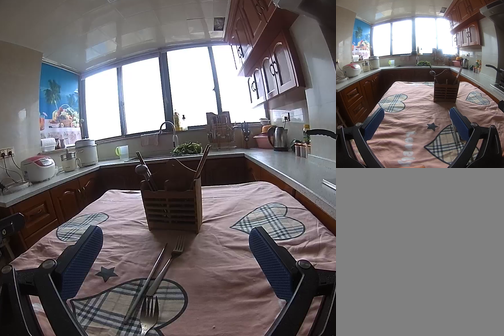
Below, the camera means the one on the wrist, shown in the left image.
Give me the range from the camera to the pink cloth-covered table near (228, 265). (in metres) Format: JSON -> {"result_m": 0.275}
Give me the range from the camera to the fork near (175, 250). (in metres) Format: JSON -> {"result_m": 0.351}
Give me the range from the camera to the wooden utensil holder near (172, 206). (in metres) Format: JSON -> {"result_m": 0.428}
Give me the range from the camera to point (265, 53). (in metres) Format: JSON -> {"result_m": 1.058}
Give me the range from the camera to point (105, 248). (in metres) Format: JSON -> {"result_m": 0.376}
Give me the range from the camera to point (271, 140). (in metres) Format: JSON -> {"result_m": 1.427}
